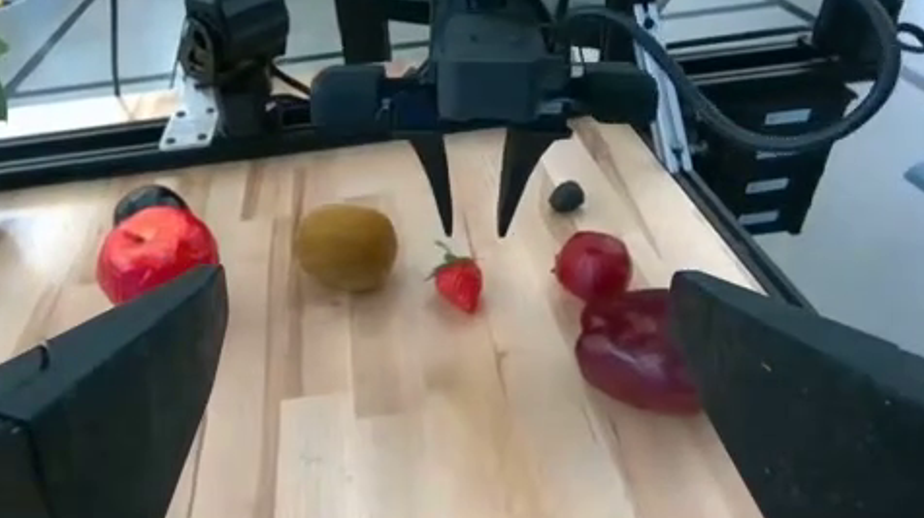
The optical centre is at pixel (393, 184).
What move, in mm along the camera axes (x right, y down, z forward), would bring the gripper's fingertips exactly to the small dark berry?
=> [123, -11, 383]
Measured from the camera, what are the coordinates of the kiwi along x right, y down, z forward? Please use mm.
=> [-32, 41, 422]
